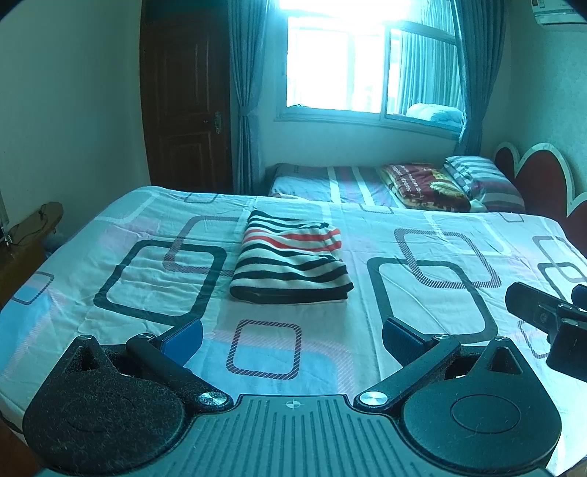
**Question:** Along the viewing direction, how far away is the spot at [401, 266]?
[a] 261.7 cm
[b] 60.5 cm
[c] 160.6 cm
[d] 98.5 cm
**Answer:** [b]

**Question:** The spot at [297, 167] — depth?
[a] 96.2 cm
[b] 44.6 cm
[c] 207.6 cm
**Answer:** [c]

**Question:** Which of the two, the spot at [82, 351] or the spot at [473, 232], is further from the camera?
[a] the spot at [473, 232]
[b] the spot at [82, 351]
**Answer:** [a]

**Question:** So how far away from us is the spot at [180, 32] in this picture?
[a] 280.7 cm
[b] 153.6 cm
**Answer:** [b]

